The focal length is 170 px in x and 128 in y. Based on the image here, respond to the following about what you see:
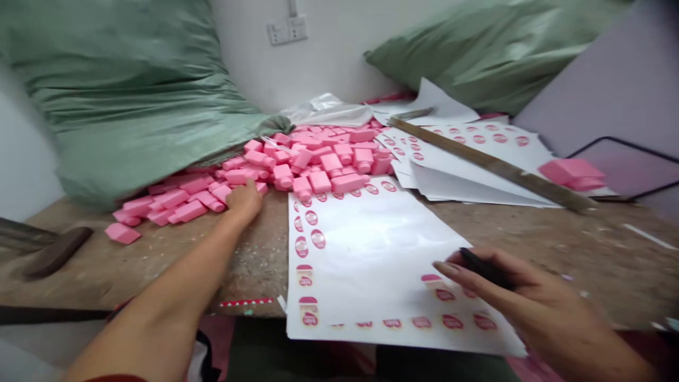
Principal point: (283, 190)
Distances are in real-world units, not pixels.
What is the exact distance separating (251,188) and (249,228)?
0.120 meters

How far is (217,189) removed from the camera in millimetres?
423

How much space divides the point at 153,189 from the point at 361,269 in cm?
55.6

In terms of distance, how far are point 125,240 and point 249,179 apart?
1.151ft

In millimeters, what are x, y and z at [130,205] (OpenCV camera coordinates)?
(-380, 48, 412)

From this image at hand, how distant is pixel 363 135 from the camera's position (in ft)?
1.708

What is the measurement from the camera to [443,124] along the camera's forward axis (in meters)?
0.553

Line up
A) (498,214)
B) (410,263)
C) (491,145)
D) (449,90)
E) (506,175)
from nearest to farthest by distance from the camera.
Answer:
1. (410,263)
2. (498,214)
3. (506,175)
4. (491,145)
5. (449,90)

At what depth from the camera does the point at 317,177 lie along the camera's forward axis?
0.409 meters

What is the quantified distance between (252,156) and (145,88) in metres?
0.538

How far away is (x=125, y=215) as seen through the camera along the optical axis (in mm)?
434

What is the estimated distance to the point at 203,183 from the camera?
1.513ft

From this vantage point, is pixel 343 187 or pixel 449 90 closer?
pixel 343 187

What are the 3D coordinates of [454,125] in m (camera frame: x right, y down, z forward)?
(0.556, -0.282, 0.534)

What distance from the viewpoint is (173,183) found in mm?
472

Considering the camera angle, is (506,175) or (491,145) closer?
(506,175)

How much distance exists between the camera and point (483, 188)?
331 millimetres

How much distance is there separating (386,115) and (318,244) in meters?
0.734

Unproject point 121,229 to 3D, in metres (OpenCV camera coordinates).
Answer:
(-0.383, 0.123, 0.393)

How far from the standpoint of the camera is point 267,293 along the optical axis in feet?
0.864

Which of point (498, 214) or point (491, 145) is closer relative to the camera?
point (498, 214)

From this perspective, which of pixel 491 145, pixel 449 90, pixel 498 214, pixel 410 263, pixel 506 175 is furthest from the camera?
pixel 449 90

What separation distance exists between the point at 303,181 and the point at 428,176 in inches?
10.96
